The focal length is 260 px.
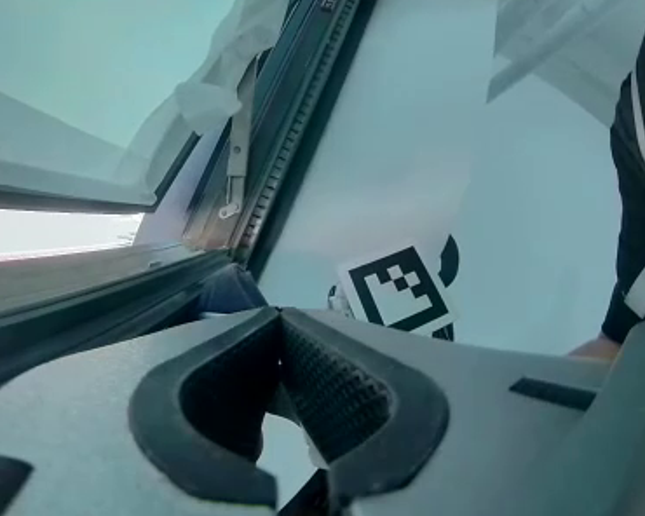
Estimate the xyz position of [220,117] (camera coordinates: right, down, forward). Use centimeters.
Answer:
(-13.1, -17.9, 28.8)

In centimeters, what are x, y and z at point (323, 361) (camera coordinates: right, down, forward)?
(0.1, 3.4, 9.0)

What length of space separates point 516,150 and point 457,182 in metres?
0.135

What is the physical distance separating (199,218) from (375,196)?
0.922ft

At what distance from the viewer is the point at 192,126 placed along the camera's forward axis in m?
0.274

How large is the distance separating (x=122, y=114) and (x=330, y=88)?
0.315 m

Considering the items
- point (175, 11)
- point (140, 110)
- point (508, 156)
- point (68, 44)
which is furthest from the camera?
point (508, 156)

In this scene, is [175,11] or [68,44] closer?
[68,44]

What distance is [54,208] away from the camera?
0.577 ft

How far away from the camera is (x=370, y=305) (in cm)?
17.6

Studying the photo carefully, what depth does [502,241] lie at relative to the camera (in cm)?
40.3

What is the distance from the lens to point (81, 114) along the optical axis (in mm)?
166

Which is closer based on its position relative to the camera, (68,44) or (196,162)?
(68,44)

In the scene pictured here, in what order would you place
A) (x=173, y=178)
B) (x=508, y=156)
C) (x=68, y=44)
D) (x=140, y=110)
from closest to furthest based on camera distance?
(x=68, y=44) < (x=140, y=110) < (x=173, y=178) < (x=508, y=156)

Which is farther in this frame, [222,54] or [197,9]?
[222,54]

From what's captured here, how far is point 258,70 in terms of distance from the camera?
1.149 feet

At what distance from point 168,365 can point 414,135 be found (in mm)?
435

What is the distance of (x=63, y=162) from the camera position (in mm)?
182

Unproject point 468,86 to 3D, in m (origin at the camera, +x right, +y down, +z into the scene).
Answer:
(0.267, -0.274, 0.371)

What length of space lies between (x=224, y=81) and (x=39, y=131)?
9.05 inches

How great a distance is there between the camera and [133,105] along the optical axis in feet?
0.726

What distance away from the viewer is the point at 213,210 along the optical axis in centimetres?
37.9

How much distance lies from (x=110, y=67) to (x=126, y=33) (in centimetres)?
3.8
